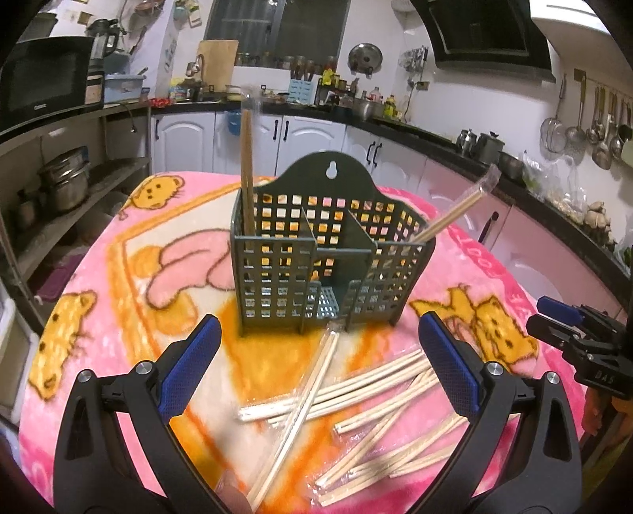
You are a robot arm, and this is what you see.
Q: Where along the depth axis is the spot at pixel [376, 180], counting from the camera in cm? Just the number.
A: 112.4
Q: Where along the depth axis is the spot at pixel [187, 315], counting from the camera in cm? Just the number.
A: 22.4
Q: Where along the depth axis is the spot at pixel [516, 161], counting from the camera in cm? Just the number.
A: 50.4
